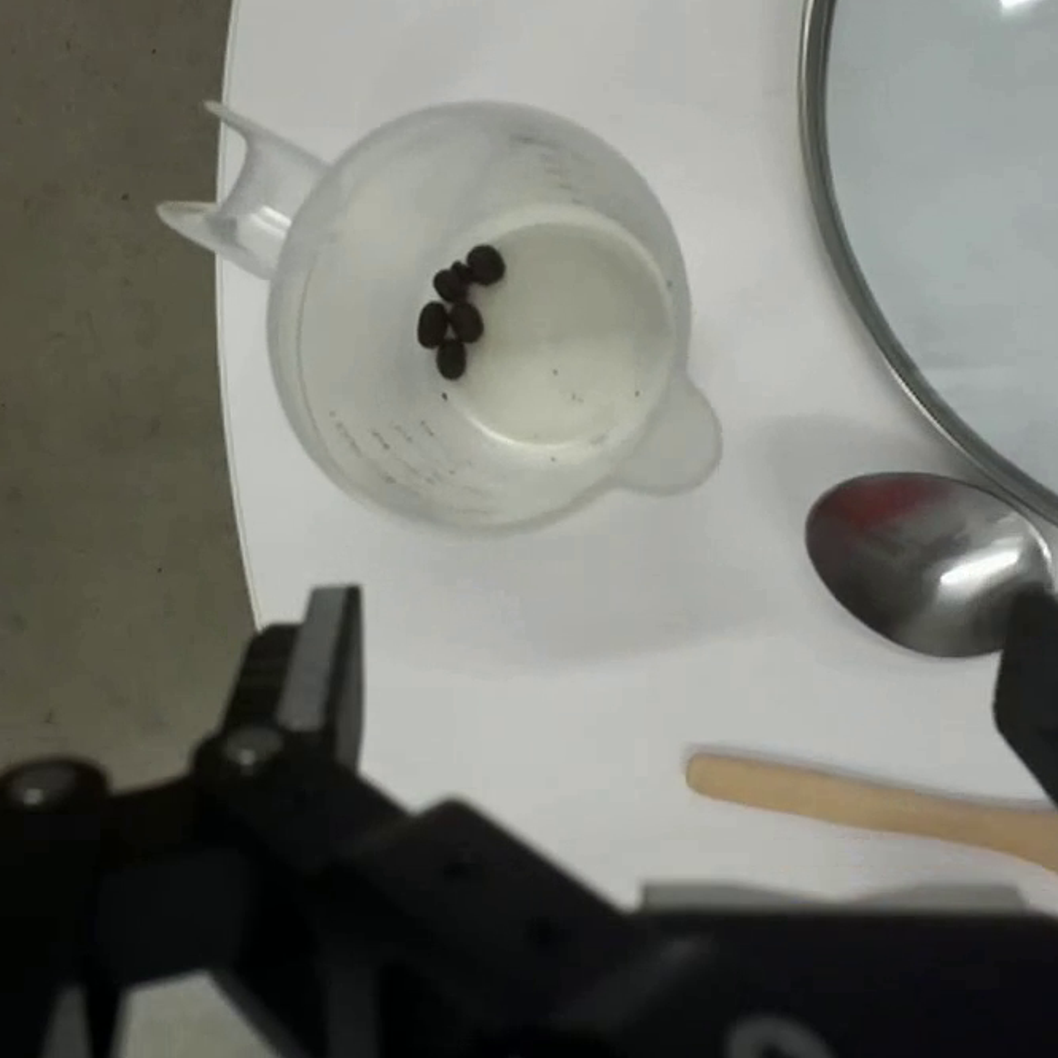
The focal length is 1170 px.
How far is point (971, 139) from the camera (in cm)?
27.4
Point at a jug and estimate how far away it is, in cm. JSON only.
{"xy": [573, 419], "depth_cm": 31.2}
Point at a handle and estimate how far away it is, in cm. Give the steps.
Pixel: (241, 228)
Edges: (208, 247), (267, 131)
Span in pixels = √((267 - 208)² + (247 - 131)²) = 130 px
True span ≈ 3.7 cm
Distance = focal length × true span / span in pixels = 1170 × 3.7 / 130 = 33.3 cm
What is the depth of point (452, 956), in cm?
8.4
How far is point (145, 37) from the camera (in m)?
1.117
